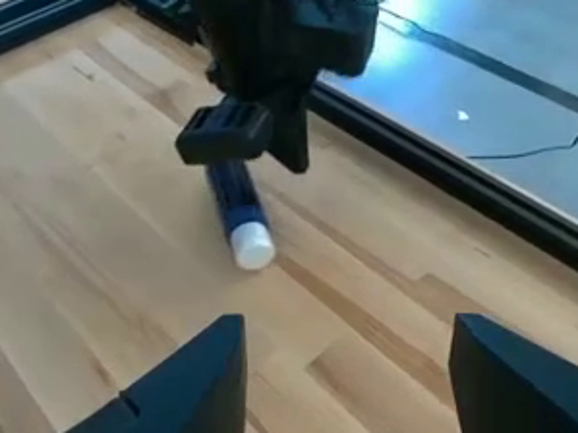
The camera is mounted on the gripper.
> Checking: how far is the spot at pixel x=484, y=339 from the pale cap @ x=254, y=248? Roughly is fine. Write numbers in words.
three hundred forty-seven millimetres
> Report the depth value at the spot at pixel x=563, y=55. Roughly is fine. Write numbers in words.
two thousand ninety-seven millimetres
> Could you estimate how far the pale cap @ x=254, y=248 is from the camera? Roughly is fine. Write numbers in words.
four hundred thirty-two millimetres
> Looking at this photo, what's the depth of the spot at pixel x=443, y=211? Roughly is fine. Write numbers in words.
four hundred seventy-two millimetres
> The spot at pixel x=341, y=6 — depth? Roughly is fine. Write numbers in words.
three hundred eighty-four millimetres
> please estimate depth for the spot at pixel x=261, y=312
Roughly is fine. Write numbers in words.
four hundred twenty-one millimetres
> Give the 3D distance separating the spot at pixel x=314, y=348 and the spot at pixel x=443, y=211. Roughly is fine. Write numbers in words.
one hundred fifty-three millimetres
